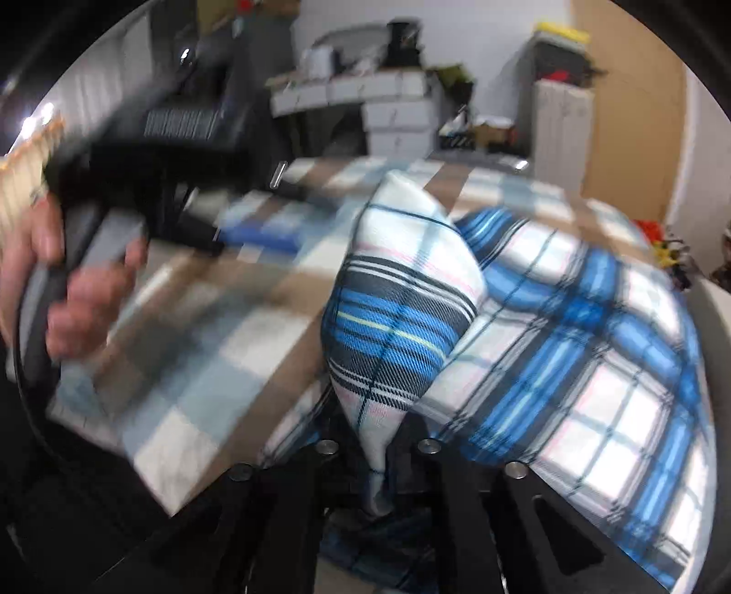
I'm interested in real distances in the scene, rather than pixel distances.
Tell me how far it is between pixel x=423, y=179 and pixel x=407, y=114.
100.6 centimetres.
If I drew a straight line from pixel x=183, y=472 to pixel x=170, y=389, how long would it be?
7.4 centimetres.
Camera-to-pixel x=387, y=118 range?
115.9 centimetres.
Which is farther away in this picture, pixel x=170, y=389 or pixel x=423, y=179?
Pixel x=423, y=179.
